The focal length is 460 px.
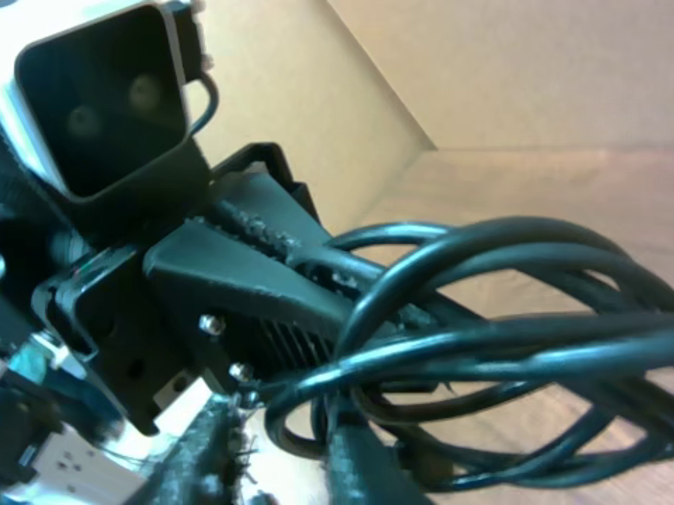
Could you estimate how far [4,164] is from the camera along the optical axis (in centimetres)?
16.5

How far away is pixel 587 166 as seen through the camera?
73.8 centimetres

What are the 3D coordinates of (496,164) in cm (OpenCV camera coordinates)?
(30.3, -16.9, 90.7)

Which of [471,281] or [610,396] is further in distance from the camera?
[471,281]

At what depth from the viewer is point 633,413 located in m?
0.092

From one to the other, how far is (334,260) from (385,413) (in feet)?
0.133

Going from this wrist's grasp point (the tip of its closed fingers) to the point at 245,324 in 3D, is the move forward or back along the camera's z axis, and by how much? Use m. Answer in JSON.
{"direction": "forward", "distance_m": 0.037}

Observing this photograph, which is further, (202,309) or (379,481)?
(202,309)

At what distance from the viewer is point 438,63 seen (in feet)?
2.845

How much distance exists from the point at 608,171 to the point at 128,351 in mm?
744

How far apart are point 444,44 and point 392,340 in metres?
0.827

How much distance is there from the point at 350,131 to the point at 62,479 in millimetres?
895

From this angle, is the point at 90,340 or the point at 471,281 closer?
the point at 90,340

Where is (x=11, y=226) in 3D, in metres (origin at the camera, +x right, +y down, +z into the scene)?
(-0.151, -0.012, 0.196)

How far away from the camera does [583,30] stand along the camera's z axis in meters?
0.610

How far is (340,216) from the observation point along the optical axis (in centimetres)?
111.7

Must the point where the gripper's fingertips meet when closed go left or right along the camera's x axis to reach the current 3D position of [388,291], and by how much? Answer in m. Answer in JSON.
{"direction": "right", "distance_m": 0.021}

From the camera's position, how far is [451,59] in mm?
837

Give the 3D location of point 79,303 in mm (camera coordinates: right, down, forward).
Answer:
(-68, 13, 113)

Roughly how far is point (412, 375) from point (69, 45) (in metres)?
0.103

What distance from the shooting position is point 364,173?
1119mm

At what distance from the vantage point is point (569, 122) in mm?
758

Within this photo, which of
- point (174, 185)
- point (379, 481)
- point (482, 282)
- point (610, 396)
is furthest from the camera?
point (482, 282)

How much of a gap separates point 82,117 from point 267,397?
0.312 feet

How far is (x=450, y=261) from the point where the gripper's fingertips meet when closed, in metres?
0.046

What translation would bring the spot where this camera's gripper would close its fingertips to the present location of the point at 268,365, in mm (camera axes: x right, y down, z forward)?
(-11, 1, 46)

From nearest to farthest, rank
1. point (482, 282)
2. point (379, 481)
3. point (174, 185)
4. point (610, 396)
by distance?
point (379, 481) < point (610, 396) < point (174, 185) < point (482, 282)
